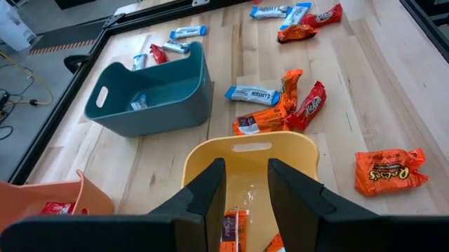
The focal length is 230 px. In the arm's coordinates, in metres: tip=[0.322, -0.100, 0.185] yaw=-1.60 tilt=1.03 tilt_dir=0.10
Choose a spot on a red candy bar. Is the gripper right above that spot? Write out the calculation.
Red candy bar: pixel (298, 119)
Spot straight below the gripper: (274, 247)
Error right in the image ≈ 0.056 m
Error up in the image ≈ 0.157 m
Image right, in the arm's axes = (cos(yaw), sin(yaw)) = (cos(-1.60), sin(-1.60)) = (-0.029, -1.000)
Image up, in the arm's axes = (-sin(yaw), cos(yaw)) = (1.000, -0.029)
Move = error right × image right + error up × image up = 0.056 × (-0.029, -1.000) + 0.157 × (1.000, -0.029) = (0.155, -0.061) m
Goal = tip + move = (0.322, -0.100) + (0.155, -0.061) = (0.477, -0.161) m
Distance to move = √(0.155² + (-0.061)²) = 0.167 m
Lined up (within 0.02 m)? 0.167 ≥ 0.02, so no
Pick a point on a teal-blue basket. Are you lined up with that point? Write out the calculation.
Teal-blue basket: pixel (173, 83)
Spot straight below the gripper: (274, 247)
Error right in the image ≈ -0.159 m
Error up in the image ≈ 0.301 m
Image right, in the arm's axes = (cos(yaw), sin(yaw)) = (cos(-1.60), sin(-1.60)) = (-0.029, -1.000)
Image up, in the arm's axes = (-sin(yaw), cos(yaw)) = (1.000, -0.029)
Move = error right × image right + error up × image up = -0.159 × (-0.029, -1.000) + 0.301 × (1.000, -0.029) = (0.306, 0.150) m
Goal = tip + move = (0.322, -0.100) + (0.306, 0.150) = (0.628, 0.050) m
Distance to move = √(0.306² + 0.150²) = 0.341 m
Lined up (within 0.02 m)? 0.341 ≥ 0.02, so no
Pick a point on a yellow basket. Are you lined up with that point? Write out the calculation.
Yellow basket: pixel (247, 150)
Spot straight below the gripper: (274, 247)
Error right in the image ≈ -0.016 m
Error up in the image ≈ 0.095 m
Image right, in the arm's axes = (cos(yaw), sin(yaw)) = (cos(-1.60), sin(-1.60)) = (-0.029, -1.000)
Image up, in the arm's axes = (-sin(yaw), cos(yaw)) = (1.000, -0.029)
Move = error right × image right + error up × image up = -0.016 × (-0.029, -1.000) + 0.095 × (1.000, -0.029) = (0.095, 0.013) m
Goal = tip + move = (0.322, -0.100) + (0.095, 0.013) = (0.417, -0.087) m
Distance to move = √(0.095² + 0.013²) = 0.096 m
Lined up (within 0.02 m)? 0.096 ≥ 0.02, so no
